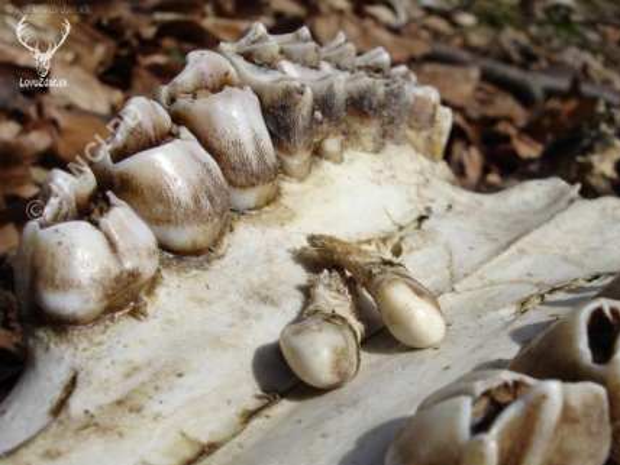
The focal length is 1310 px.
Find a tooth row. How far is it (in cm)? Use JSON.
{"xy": [213, 158], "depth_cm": 17.2}
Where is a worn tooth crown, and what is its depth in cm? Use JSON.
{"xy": [500, 455], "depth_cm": 13.2}
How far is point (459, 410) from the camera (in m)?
0.133
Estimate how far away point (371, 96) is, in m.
0.196
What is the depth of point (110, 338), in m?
0.159
